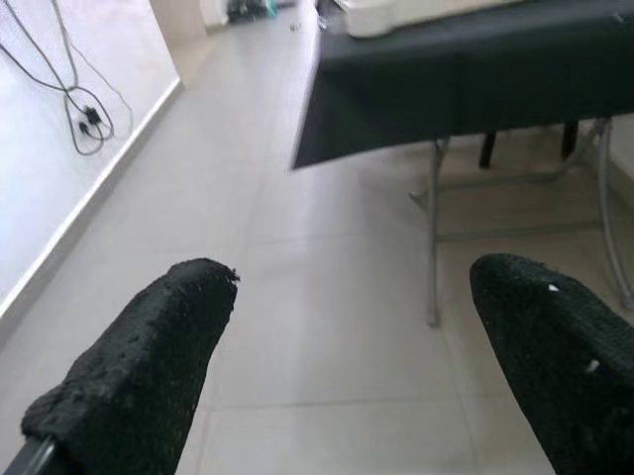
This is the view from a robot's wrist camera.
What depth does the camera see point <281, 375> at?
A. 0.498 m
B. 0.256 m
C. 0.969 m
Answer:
C
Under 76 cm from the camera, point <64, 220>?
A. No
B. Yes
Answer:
A
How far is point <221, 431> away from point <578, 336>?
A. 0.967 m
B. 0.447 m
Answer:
A
